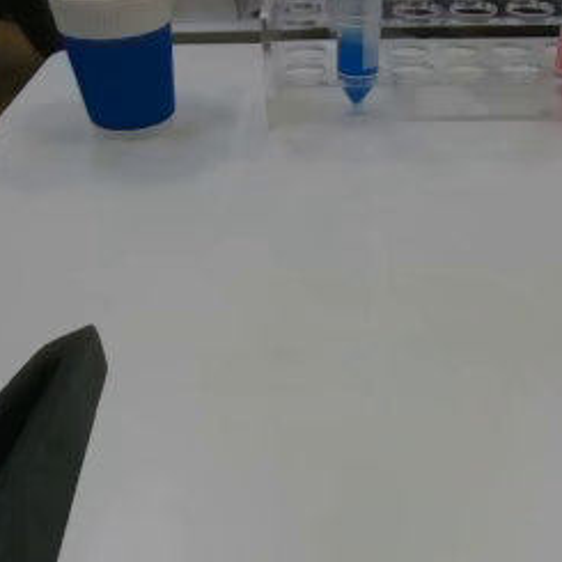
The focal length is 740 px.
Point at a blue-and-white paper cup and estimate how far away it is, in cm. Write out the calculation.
Pixel: (120, 99)
Edges: (69, 54), (170, 51)
Apparent size = √((170 - 69)² + (54 - 51)²) = 101 px
True size ≈ 6.2 cm
Distance from the camera = focal length × true size / apparent size = 740 × 6.2 / 101 = 45.4 cm
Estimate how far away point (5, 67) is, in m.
2.548
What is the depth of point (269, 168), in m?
0.466
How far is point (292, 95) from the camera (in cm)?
51.3
